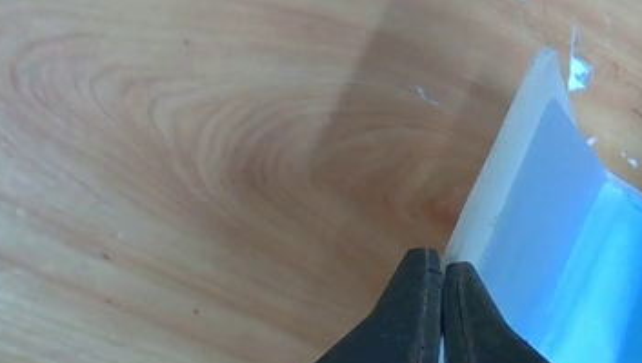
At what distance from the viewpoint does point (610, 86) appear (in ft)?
0.72

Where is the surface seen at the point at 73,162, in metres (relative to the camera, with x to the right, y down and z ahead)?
(-0.056, -0.004, 0.192)

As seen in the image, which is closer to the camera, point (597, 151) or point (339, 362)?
point (339, 362)

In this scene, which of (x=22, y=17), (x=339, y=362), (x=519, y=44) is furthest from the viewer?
(x=519, y=44)

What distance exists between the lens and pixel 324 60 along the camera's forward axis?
0.20 metres

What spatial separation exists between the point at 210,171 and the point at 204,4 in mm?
40

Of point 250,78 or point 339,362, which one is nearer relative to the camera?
point 339,362

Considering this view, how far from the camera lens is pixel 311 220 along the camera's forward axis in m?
0.20

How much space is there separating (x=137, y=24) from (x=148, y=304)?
0.218 ft

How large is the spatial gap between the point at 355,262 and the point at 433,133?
0.132 ft

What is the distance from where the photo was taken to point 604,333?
217 mm

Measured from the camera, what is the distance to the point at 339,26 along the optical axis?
20.2 centimetres

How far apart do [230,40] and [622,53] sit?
11.2 centimetres

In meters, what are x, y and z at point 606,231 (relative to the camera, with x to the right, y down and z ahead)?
(0.082, 0.014, 0.217)

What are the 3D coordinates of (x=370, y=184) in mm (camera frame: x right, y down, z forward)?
(13, 1, 206)

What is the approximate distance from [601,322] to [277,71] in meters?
0.12

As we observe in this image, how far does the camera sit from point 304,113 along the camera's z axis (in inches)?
7.94

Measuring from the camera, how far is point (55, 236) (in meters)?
0.19

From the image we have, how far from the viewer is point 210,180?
0.650ft

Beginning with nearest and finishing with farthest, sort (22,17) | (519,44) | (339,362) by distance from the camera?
(339,362) → (22,17) → (519,44)

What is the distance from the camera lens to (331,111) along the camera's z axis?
0.20 metres

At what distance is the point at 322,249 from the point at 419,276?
0.08m

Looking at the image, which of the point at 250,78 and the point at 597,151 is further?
the point at 597,151
